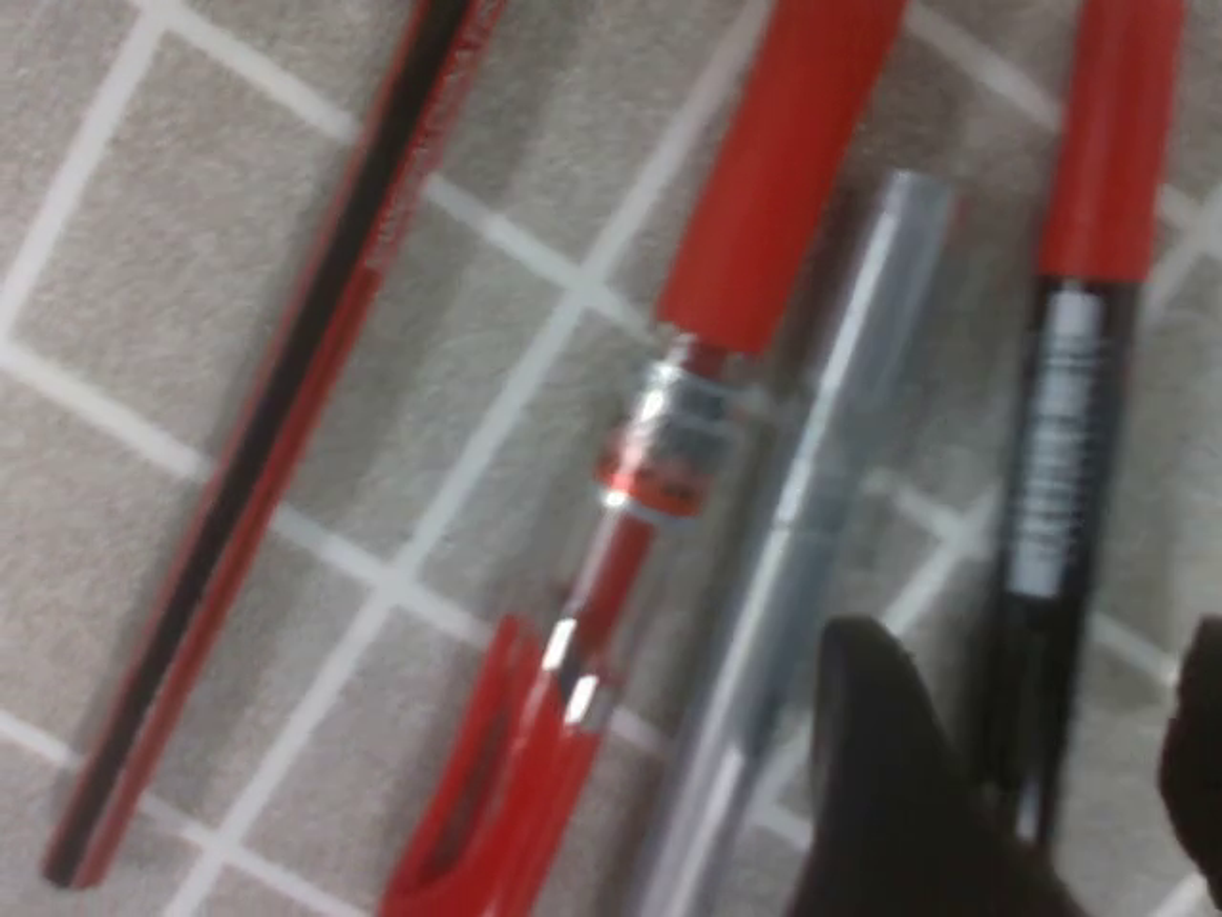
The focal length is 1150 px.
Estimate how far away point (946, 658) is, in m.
0.134
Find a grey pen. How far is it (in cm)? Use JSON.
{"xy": [833, 421], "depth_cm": 12.3}
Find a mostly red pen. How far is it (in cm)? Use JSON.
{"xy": [485, 841], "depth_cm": 13.4}
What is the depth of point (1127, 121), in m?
0.114
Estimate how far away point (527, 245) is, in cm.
12.3
